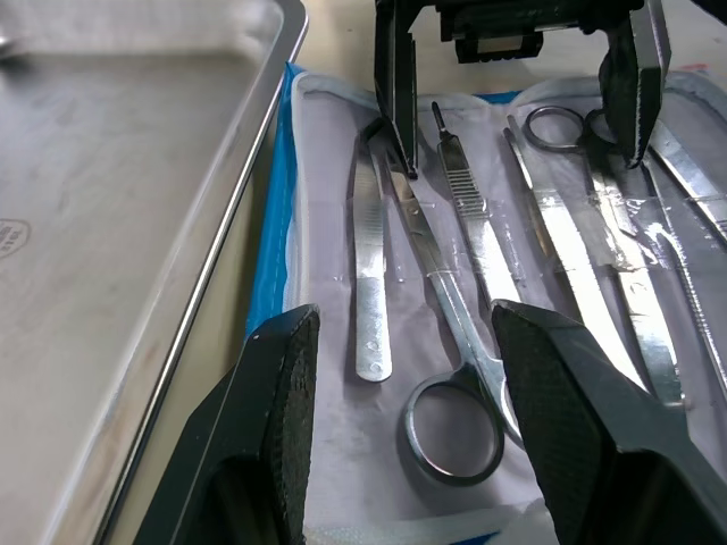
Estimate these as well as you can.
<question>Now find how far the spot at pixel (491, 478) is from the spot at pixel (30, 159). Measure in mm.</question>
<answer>roughly 228 mm</answer>
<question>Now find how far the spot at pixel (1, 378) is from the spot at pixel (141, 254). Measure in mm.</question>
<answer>roughly 55 mm</answer>
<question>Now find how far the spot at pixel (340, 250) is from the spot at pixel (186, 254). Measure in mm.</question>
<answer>roughly 46 mm</answer>
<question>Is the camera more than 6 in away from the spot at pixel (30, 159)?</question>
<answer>yes</answer>
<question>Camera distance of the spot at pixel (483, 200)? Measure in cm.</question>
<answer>roughly 15.3 cm</answer>
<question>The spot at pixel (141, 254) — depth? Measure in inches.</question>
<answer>roughly 6.2 in</answer>
